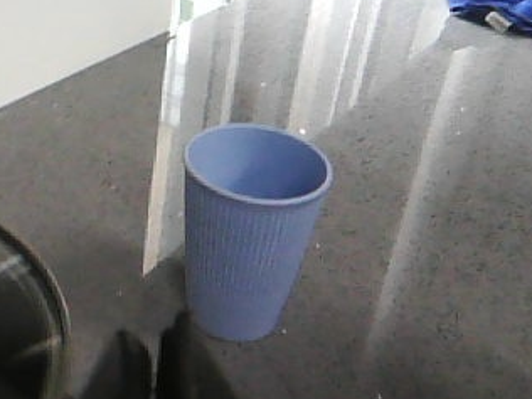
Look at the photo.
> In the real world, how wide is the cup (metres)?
Looks like 0.070m.
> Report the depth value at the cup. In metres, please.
Looks like 0.484m.
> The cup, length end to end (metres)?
Maybe 0.124m.
